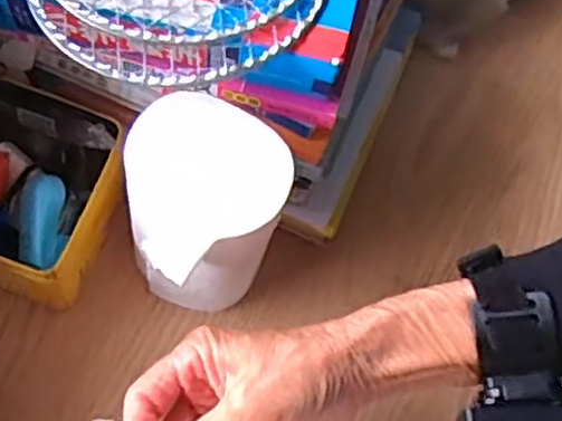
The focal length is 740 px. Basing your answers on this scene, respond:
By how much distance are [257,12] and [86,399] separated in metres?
0.256

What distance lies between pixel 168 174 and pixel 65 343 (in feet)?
0.521

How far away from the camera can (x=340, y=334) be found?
362 mm

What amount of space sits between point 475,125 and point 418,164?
0.175 ft

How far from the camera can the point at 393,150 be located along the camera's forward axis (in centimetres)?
54.8

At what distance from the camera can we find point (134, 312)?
47.5cm

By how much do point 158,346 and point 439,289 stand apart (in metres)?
0.190

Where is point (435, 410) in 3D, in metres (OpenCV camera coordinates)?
(0.096, 0.127, 0.482)

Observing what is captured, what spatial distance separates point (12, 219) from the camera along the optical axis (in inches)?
17.06

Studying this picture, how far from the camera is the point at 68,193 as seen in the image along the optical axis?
1.417ft

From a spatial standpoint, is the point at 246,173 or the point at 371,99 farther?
the point at 371,99

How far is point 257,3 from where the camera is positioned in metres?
0.380

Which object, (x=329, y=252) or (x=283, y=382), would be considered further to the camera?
(x=329, y=252)

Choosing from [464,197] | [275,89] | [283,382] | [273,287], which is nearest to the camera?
[283,382]

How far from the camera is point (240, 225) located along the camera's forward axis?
36.0 centimetres

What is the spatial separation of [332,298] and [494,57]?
231mm

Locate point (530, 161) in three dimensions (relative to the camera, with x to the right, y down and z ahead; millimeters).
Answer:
(180, -36, 563)

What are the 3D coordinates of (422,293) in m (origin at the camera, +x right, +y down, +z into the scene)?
(0.069, 0.040, 0.371)

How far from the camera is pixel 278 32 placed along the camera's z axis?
373 millimetres

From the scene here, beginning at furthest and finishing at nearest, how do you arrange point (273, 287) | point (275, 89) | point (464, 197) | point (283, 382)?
point (464, 197) → point (273, 287) → point (275, 89) → point (283, 382)

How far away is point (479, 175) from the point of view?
55.5 cm

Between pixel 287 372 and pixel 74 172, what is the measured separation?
216 millimetres

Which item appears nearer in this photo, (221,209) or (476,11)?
(221,209)
